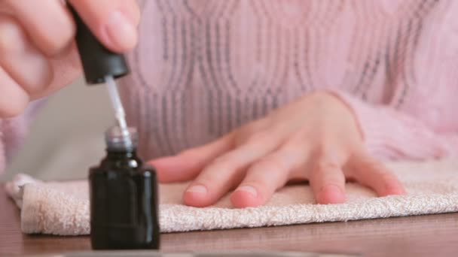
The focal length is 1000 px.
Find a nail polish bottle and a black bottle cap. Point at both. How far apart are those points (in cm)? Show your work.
Nail polish bottle: pixel (123, 198), depth ≈ 39.3 cm
Black bottle cap: pixel (96, 55), depth ≈ 40.0 cm
Offset in the image plane ≈ 5.8 cm
Depth offset = 40.0 − 39.3 = 0.7 cm
Total distance = √(offset in the image plane² + depth offset²) = √(5.8² + 0.7²) = 5.8 cm
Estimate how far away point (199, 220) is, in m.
0.437
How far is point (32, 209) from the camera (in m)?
0.445
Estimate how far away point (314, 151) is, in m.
0.553
